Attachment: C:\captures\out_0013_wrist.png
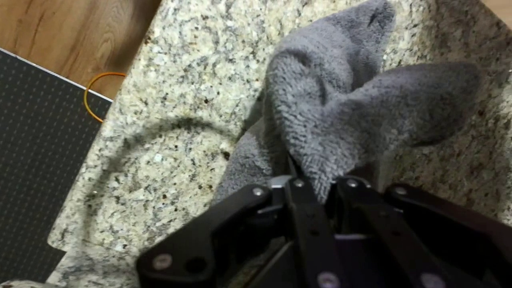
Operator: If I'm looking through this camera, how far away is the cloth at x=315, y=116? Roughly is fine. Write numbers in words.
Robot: Fifteen centimetres
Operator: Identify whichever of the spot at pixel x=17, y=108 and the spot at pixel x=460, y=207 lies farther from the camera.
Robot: The spot at pixel x=17, y=108
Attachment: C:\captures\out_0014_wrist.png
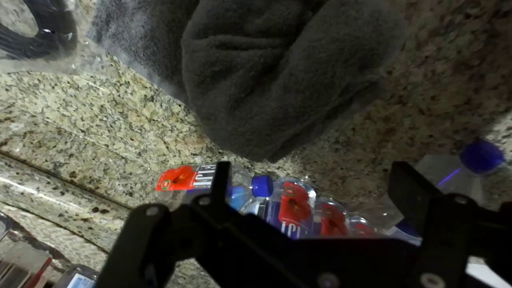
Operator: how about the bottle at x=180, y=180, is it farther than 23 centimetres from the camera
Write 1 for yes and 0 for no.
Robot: 1
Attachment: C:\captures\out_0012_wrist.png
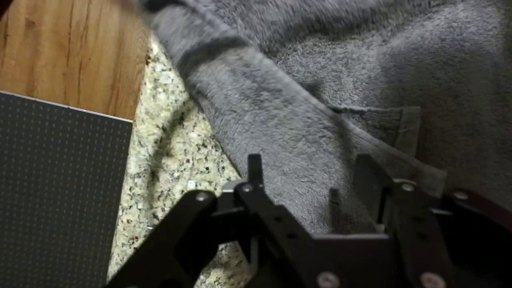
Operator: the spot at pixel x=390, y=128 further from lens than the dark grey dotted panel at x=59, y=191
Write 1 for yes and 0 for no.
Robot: 0
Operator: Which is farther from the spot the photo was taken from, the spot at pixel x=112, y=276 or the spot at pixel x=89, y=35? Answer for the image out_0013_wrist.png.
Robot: The spot at pixel x=89, y=35
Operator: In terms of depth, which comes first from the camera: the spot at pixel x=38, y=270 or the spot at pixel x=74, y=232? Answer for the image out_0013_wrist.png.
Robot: The spot at pixel x=74, y=232
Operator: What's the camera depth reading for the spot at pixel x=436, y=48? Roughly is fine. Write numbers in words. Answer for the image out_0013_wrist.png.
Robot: Thirty-seven centimetres
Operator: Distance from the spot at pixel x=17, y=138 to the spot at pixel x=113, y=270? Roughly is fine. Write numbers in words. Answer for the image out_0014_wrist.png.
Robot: Forty-seven centimetres
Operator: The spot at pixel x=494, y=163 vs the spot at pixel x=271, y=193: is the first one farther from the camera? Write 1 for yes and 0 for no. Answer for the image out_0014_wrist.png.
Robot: 0
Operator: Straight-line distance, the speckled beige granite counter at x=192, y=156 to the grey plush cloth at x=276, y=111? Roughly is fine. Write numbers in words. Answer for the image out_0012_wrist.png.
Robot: Ten centimetres
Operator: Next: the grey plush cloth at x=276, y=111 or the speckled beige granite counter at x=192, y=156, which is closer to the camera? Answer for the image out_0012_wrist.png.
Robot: The grey plush cloth
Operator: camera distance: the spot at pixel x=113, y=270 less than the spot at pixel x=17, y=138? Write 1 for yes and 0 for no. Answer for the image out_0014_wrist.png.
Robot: 1
